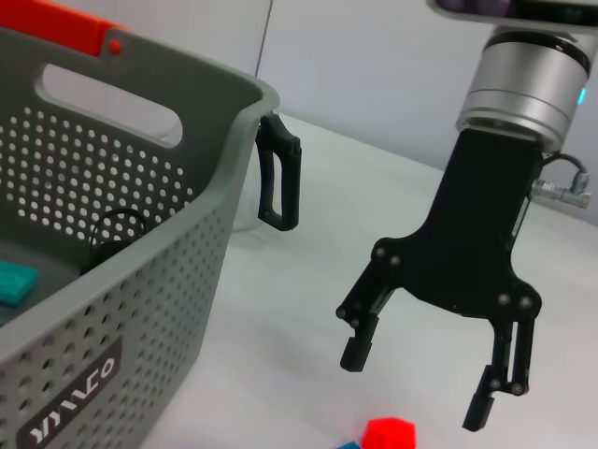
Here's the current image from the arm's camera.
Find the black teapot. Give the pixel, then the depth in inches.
Not in this picture.

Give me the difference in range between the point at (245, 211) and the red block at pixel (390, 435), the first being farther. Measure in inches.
9.8

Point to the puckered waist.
Not found.

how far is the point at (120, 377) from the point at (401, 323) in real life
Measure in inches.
12.2

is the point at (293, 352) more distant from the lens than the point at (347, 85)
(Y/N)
N.

